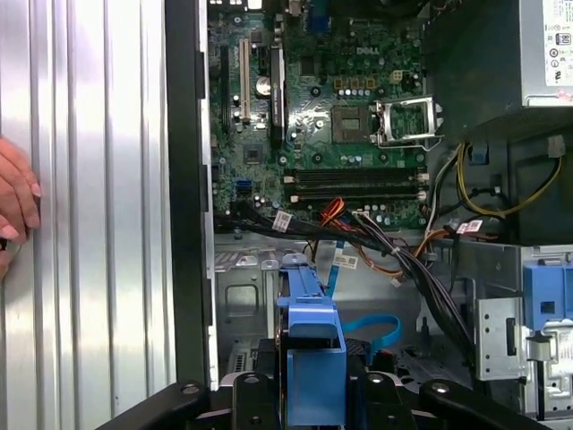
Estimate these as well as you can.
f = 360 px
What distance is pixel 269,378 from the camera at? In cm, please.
11.2cm.
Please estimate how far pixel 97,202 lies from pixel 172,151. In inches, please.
8.5in.
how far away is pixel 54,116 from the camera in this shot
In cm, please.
39.3cm.
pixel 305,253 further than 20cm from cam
Yep.
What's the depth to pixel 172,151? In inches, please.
9.1in.
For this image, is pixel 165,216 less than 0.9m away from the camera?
Yep.
